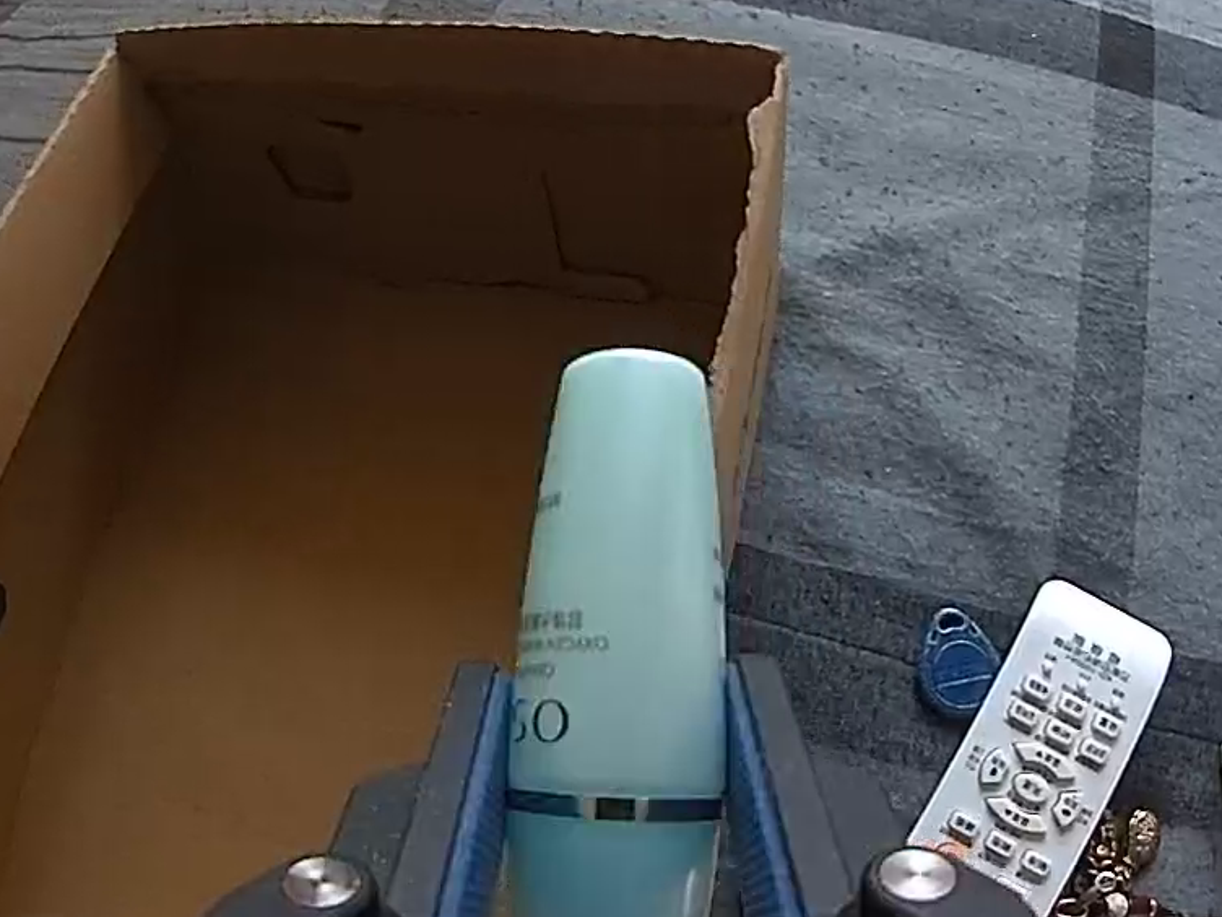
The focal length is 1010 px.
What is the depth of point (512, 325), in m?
0.347
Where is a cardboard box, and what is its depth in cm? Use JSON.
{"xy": [394, 314], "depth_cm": 35.4}
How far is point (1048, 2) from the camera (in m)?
0.409
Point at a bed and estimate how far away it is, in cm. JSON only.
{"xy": [1206, 86], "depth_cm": 38.2}
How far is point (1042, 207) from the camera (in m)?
0.356
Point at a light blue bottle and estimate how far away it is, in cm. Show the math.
Location: (624, 704)
Endpoints: (513, 705), (726, 710)
Size in the image = sqrt((726 - 513)**2 + (710 - 705)**2) = 213 px
Actual size ~ 2.4 cm
Depth = focal length * actual size / size in the image = 1010 * 2.4 / 213 = 11.4 cm
